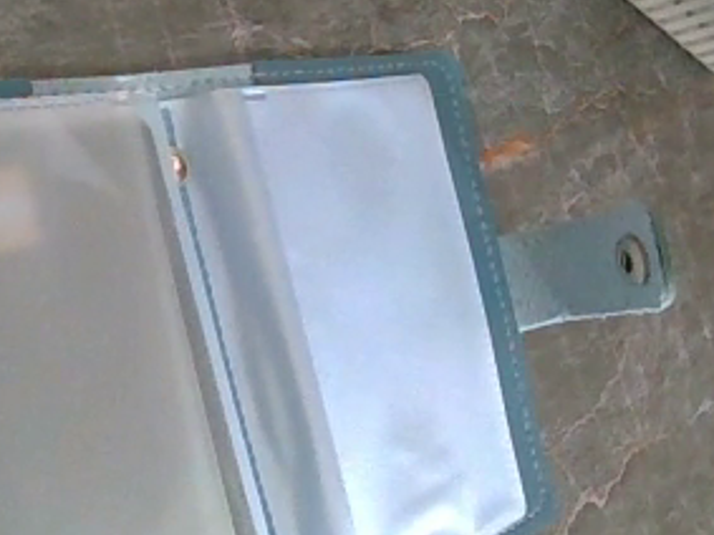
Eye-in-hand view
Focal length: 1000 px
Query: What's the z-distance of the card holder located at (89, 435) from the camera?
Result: 13.3 cm
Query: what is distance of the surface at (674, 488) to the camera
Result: 26.4 cm
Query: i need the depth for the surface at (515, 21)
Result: 24.7 cm
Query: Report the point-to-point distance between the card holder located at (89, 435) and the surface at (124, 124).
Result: 4.5 cm
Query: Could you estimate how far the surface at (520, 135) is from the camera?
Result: 24.1 cm
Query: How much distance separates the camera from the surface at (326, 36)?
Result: 19.9 cm
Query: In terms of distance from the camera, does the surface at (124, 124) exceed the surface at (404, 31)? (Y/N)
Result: N
